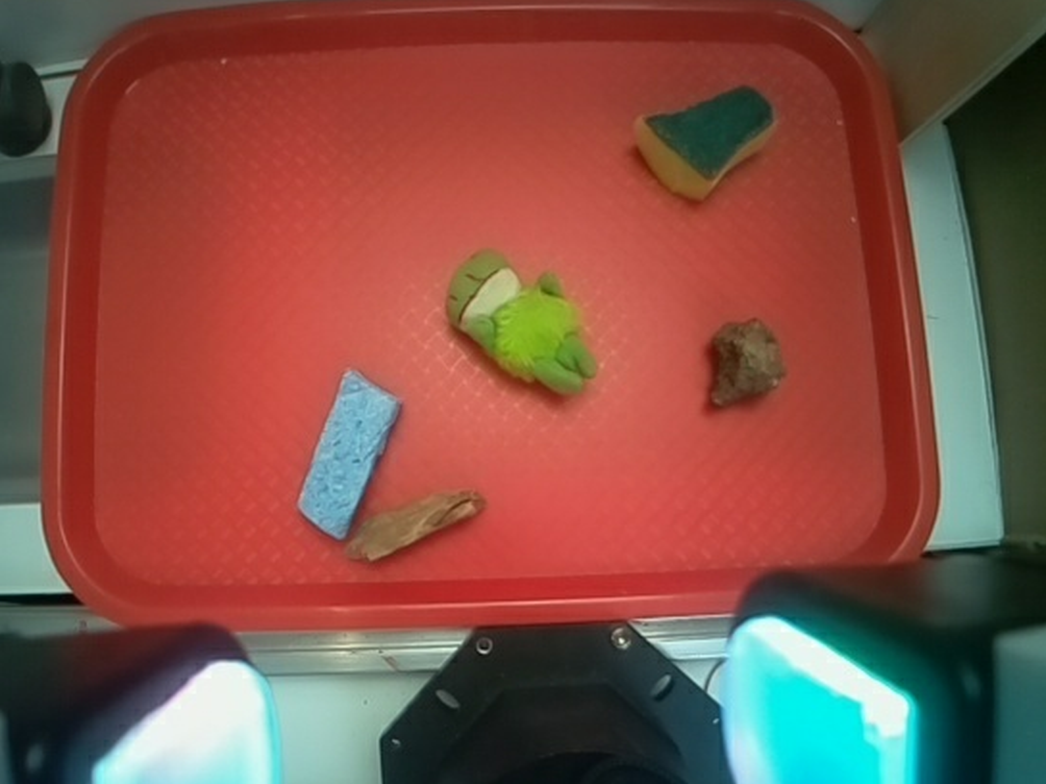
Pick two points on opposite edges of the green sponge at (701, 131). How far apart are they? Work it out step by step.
Physical size ≈ 5.7 cm
Endpoints: (654, 175), (750, 87)
Apparent size = √((750 - 654)² + (175 - 87)²) = 130 px
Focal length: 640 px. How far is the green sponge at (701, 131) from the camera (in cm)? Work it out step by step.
Distance = focal length · physical size / apparent size = 640 · 5.7 / 130 = 28.1 cm
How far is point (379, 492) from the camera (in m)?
0.292
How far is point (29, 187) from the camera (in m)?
0.302
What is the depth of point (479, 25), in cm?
30.7
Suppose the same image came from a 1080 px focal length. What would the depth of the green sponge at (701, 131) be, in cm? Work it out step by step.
Distance = focal length · physical size / apparent size = 1080 · 5.7 / 130 = 47.4 cm
